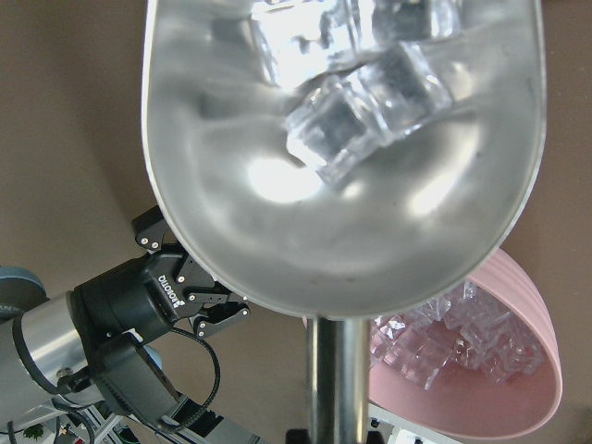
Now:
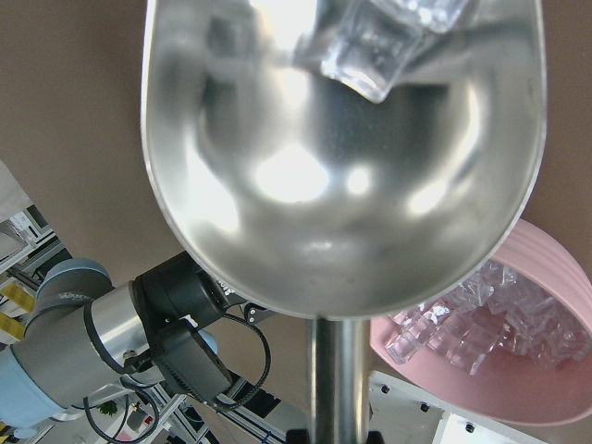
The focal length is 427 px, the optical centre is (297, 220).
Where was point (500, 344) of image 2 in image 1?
[454, 359]
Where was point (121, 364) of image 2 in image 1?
[54, 384]
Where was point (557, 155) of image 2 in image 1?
hidden
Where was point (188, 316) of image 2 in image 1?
[132, 330]
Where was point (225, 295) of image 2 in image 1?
[173, 307]
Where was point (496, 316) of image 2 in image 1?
[451, 331]
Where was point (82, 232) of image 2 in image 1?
[14, 239]
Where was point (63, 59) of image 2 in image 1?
[3, 50]
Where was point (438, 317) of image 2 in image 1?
[394, 332]
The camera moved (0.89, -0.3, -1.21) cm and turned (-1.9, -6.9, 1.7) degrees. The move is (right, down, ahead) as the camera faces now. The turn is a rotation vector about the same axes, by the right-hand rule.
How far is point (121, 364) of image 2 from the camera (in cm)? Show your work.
In image 1: (54, 384)
Lens distortion: small
Corrected for the turn = (54, 384) rotated by (1.9, 6.9, -1.7) degrees = (125, 365)
Shift in x = 125 - 121 = 4 px, too small to triangulate
Estimated depth ~ 38.4 cm
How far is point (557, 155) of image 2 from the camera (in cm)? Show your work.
In image 1: hidden, so can't triangulate
Estimated depth ~ 29.7 cm
